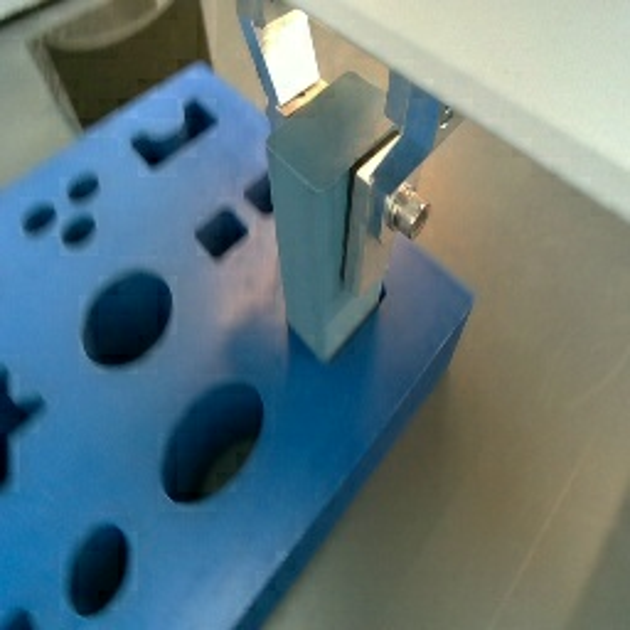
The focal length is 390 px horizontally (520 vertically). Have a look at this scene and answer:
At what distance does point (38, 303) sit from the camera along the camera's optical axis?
0.601ft

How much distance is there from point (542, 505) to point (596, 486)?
0.029 m

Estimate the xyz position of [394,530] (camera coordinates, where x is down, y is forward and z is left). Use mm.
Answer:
(75, 180, -41)

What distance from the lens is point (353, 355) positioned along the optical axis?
0.166 metres

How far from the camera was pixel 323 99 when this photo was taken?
13.0cm

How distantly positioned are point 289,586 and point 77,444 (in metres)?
0.097

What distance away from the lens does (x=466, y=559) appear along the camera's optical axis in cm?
17.4

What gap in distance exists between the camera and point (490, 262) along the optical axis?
24.8 centimetres

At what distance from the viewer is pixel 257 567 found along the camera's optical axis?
0.131m

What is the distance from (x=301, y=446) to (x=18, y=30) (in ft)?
1.565

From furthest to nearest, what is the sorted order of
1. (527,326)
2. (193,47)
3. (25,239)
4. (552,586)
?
(193,47) > (527,326) > (25,239) > (552,586)

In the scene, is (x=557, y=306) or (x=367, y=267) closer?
(x=367, y=267)

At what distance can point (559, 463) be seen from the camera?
0.191 metres

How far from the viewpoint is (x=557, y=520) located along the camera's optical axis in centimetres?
18.0

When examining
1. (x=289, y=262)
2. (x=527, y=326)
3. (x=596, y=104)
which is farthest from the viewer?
(x=527, y=326)

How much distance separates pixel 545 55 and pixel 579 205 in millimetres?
255

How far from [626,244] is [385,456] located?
201 millimetres

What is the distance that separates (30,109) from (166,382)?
0.306m

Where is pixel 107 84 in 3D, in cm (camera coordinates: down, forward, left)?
(-13.3, 29.0, 15.2)

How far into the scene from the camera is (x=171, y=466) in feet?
0.513

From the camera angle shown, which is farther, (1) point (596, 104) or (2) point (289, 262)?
(2) point (289, 262)

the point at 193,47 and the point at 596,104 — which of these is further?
the point at 193,47

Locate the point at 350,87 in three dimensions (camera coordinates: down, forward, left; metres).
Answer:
(-0.059, 0.131, -0.015)
